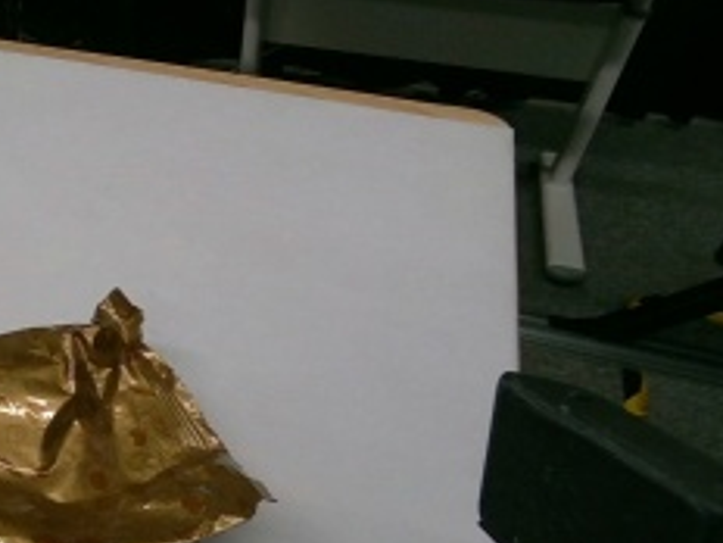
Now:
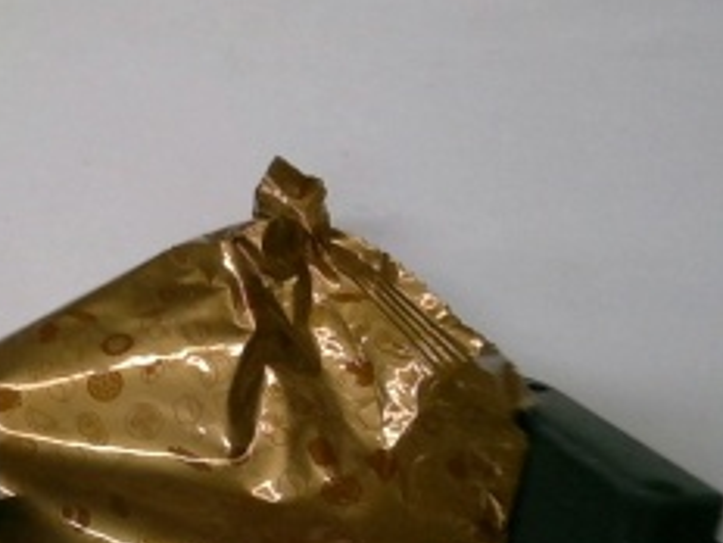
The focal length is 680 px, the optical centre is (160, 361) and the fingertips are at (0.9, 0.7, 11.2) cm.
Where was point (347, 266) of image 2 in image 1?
[145, 371]
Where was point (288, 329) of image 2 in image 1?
[97, 401]
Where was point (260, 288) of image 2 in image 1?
[84, 370]
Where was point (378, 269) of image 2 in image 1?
[164, 378]
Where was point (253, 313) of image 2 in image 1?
[75, 383]
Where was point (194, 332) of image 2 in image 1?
[32, 386]
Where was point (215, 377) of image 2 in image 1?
[39, 418]
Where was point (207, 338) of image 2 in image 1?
[40, 392]
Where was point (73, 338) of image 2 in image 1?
out of view
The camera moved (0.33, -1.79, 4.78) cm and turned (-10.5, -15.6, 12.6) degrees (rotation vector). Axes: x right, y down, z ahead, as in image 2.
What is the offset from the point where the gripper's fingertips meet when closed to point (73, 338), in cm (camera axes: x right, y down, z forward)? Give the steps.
Match in image 1: out of view, so can't triangulate
Depth by eye ≈ 10.5 cm
Right of the camera = (x − centre x) × depth / focal length = (73 − 160) × 10.5 / 680 = -1.3 cm
Down from the camera = (y − centre y) × depth / focal length = (338 − 361) × 10.5 / 680 = -0.4 cm
From the fingertips = (right, down, depth) − fingertips = (-1.3, -0.4, 10.5) − (0.9, 0.7, 11.2) = (-2.2, -1.1, -0.7) cm
Would the fingertips close on that exact spot? maybe
